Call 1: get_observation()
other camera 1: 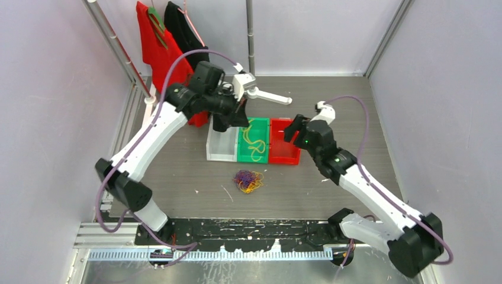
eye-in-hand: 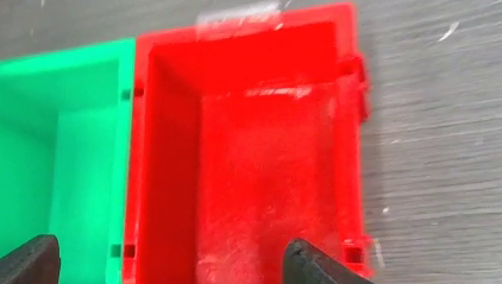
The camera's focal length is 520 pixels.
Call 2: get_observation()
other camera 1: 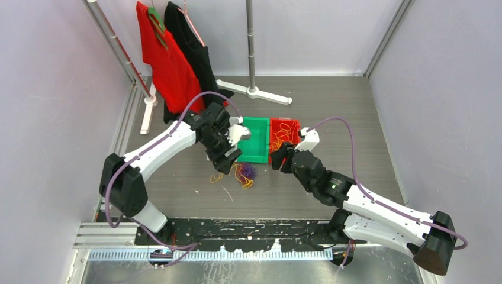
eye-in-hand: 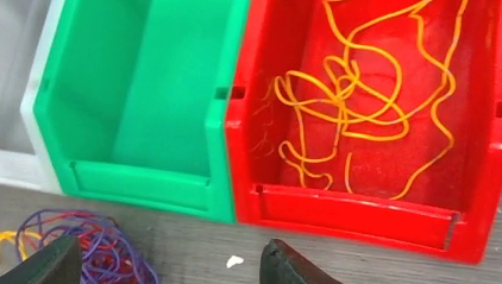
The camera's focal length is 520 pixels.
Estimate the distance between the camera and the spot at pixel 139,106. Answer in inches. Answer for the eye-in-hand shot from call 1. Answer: 11.2
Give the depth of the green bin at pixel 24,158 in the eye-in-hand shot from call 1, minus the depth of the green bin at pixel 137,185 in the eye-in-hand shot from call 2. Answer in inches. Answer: 2.1
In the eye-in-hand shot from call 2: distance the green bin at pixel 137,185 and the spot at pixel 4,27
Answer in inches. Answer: 8.1
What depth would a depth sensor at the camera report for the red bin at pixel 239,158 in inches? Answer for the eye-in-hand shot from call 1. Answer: 13.4
